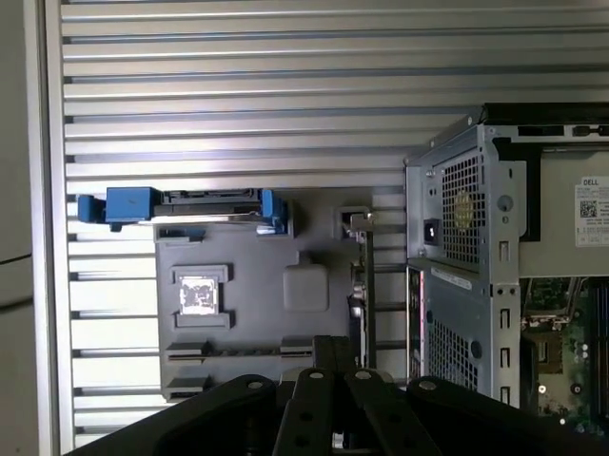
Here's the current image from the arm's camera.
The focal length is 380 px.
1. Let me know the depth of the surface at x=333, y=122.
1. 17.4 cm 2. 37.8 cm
2
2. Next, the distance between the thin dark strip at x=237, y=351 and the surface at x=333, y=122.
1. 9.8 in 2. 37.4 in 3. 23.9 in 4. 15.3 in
1
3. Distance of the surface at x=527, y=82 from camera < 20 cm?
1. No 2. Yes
1
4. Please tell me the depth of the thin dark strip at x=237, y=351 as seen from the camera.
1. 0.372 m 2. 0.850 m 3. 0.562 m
1
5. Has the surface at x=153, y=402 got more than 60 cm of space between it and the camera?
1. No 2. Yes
1
